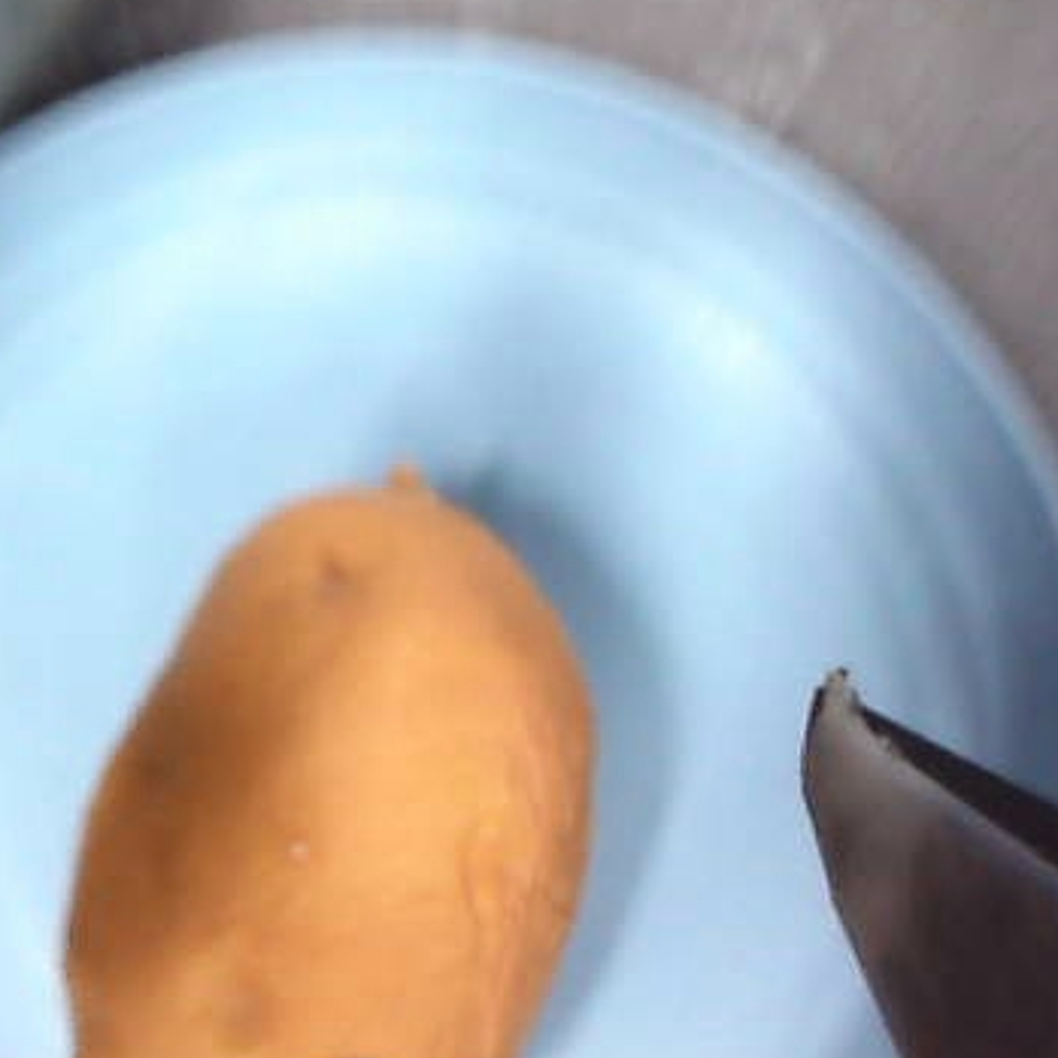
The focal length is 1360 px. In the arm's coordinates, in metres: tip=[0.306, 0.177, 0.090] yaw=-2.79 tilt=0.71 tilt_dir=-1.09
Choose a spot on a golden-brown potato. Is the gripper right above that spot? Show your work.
Golden-brown potato: pixel (344, 838)
Going straight down, the gripper lands at: (347, 745)
Error right in the image ≈ 0.000 m
Error up in the image ≈ -0.009 m
Image right, in the arm's axes = (cos(yaw), sin(yaw)) = (cos(-2.79), sin(-2.79)) = (-0.939, -0.344)
Image up, in the arm's axes = (-sin(yaw), cos(yaw)) = (0.344, -0.939)
Move = error right · image right + error up · image up = 0.000 · (-0.939, -0.344) + (-0.009) · (0.344, -0.939) = (-0.003, 0.008) m
New position = tip + move = (0.306, 0.177) + (-0.003, 0.008) = (0.303, 0.185) m
Length of the move = √((-0.003)² + 0.008²) = 0.009 m
Lined up (within 0.02 m)? 0.009 < 0.02, so yes
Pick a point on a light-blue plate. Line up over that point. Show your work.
Light-blue plate: pixel (765, 407)
Going straight down, the gripper lands at: (347, 745)
Error right in the image ≈ 0.058 m
Error up in the image ≈ 0.057 m
Image right, in the arm's axes = (cos(yaw), sin(yaw)) = (cos(-2.79), sin(-2.79)) = (-0.939, -0.344)
Image up, in the arm's axes = (-sin(yaw), cos(yaw)) = (0.344, -0.939)
Move = error right · image right + error up · image up = 0.058 · (-0.939, -0.344) + 0.057 · (0.344, -0.939) = (-0.035, -0.073) m
New position = tip + move = (0.306, 0.177) + (-0.035, -0.073) = (0.271, 0.104) m
Length of the move = √((-0.035)² + (-0.073)²) = 0.081 m
Already lined up (within 0.02 m)? 0.081 ≥ 0.02, so no
